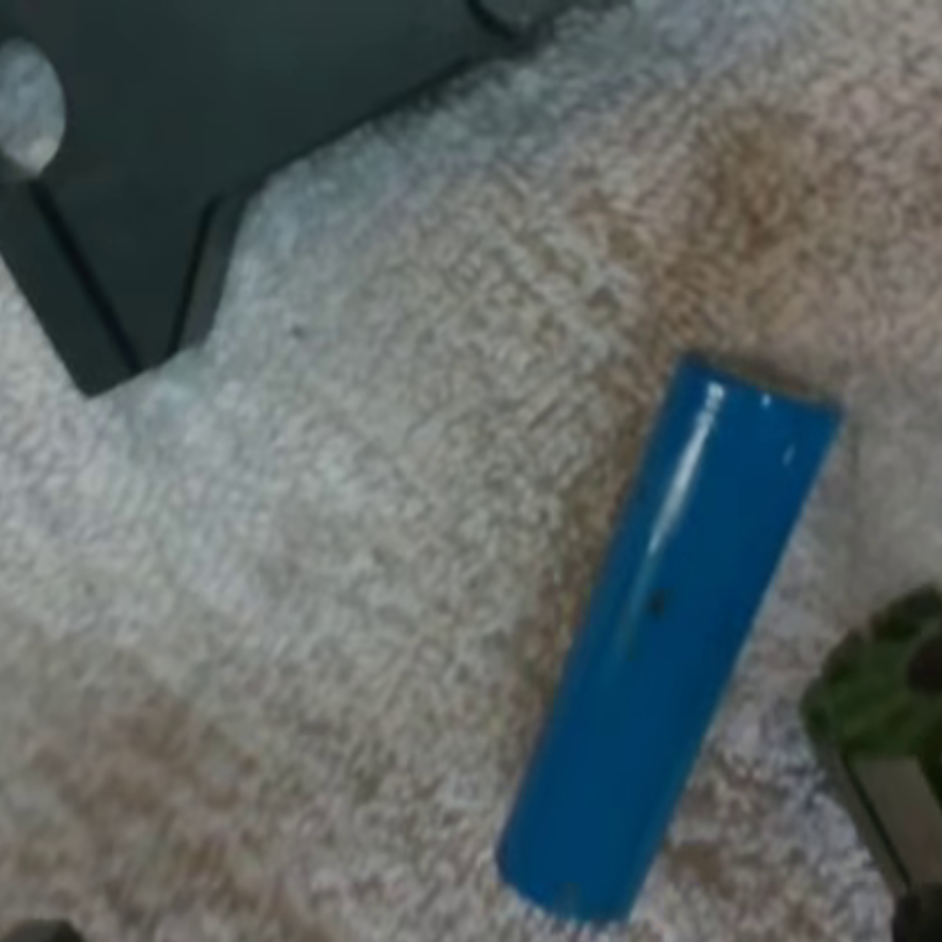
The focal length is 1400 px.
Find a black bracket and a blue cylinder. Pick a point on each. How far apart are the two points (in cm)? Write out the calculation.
Black bracket: at (194, 97), depth ≈ 14.2 cm
Blue cylinder: at (736, 453), depth ≈ 14.3 cm
Offset in the image plane ≈ 6.6 cm
Depth offset = 14.3 − 14.2 = 0.1 cm
Distance = √(offset in the image plane² + depth offset²) = √(6.6² + 0.1²) = 6.6 cm
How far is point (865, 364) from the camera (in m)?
0.153
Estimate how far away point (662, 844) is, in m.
0.175
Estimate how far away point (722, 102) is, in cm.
14.6
